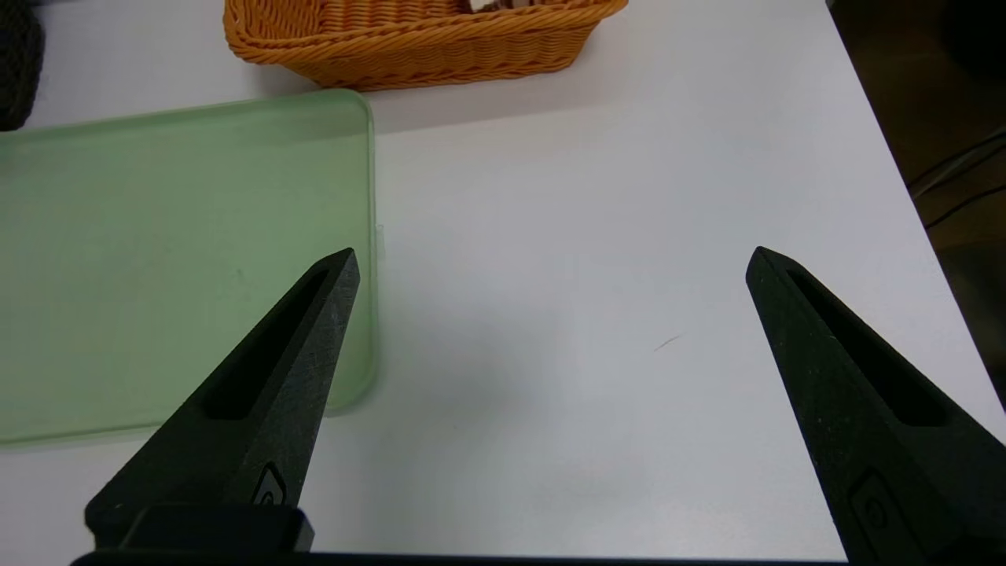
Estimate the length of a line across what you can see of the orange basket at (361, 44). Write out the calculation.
True size ~ 26.1 cm
Edges: (229, 45), (582, 45)
Apparent size = 582 - 229 = 353 px
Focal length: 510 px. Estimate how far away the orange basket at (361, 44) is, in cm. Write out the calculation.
Depth = focal length * true size / apparent size = 510 * 26.1 / 353 = 37.7 cm
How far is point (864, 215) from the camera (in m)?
0.377
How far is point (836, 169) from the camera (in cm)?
39.2
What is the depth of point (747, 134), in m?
0.408
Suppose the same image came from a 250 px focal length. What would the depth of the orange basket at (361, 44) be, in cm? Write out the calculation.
Depth = focal length * true size / apparent size = 250 * 26.1 / 353 = 18.5 cm
